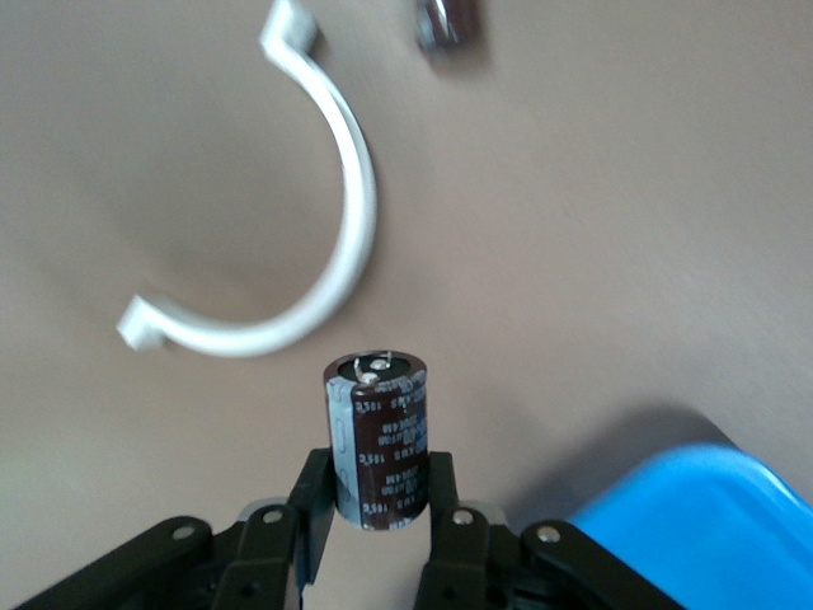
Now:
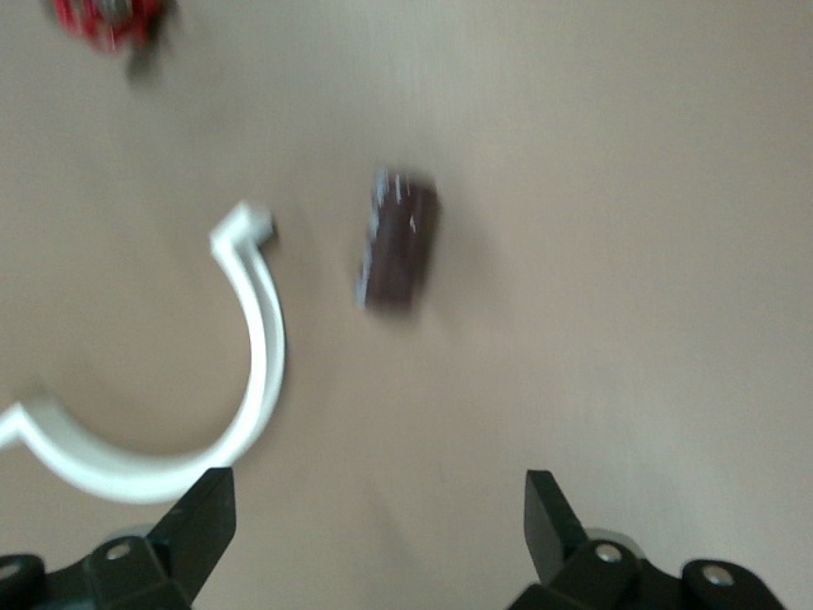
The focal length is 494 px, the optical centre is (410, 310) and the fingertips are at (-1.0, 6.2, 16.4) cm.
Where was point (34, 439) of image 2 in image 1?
[165, 325]
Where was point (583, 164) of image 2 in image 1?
out of view
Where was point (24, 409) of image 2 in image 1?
[145, 300]
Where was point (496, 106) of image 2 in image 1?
out of view
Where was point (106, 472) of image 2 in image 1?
[237, 334]
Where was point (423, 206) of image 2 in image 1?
out of view
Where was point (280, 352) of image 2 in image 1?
[364, 153]
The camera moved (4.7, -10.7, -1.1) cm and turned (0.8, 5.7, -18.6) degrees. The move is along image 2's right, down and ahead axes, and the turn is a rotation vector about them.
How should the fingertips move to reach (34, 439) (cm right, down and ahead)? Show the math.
Same point in image 1: (165, 325)
Lens distortion: small
With the camera's turn undone = (165, 325) rotated by (-0.8, -5.7, 18.6) degrees = (109, 241)
Parallax in y = 241 − 439 = -198 px
Pixels from centre = 241 − 310 = -69 px
Depth = (focal length × move down − pixels from centre × move ahead) ÷ parallax = (494 × (-10.7) − (-69) × (-1.1)) ÷ (-198) = (-5285.8 − 75.9) ÷ (-198) = -5361.7 ÷ (-198) = 27.1 cm
Right of the camera ≈ -20.9 cm
Down from the camera ≈ 7.1 cm
From the fingertips = (right, down, depth) − fingertips = (-20.9, 7.1, 27.1) − (-1.0, 6.2, 16.4) = (-19.9, 0.9, 10.7) cm
If I closed now, would that point be between the fingertips? no
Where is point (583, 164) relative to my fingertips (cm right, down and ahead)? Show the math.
Same point in image 1: out of view, so can't triangulate
Estimated depth ≈ 23.1 cm
Right of the camera = (x − centre x) × depth ÷ focal length = (583 − 410) × 23.1 ÷ 494 = 8.1 cm
Down from the camera = (y − centre y) × depth ÷ focal length = (164 − 310) × 23.1 ÷ 494 = -6.8 cm
From the fingertips = (right, down, depth) − fingertips = (8.1, -6.8, 23.1) − (-1.0, 6.2, 16.4) = (9.1, -13.0, 6.7) cm
If I closed now, would that point be between the fingertips? no
